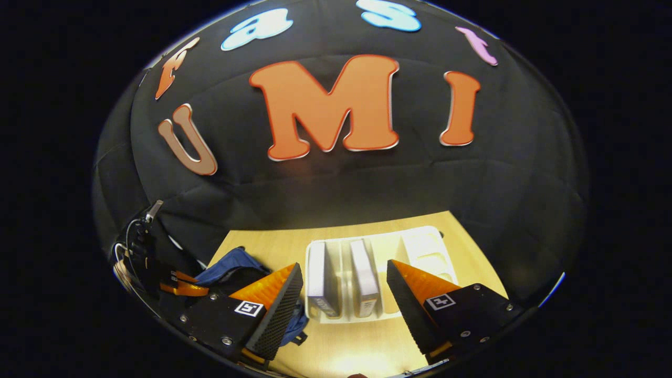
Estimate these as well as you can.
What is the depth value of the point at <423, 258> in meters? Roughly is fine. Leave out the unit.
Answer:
0.35
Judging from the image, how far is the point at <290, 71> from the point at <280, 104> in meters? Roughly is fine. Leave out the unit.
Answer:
0.11
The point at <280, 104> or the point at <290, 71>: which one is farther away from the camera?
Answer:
point at <280, 104>
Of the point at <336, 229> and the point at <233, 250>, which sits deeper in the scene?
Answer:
point at <336, 229>
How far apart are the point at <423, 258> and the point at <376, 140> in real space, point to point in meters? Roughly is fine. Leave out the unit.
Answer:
0.37
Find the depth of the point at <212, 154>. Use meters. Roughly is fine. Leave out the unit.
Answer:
0.42
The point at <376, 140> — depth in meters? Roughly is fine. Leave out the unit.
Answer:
0.44
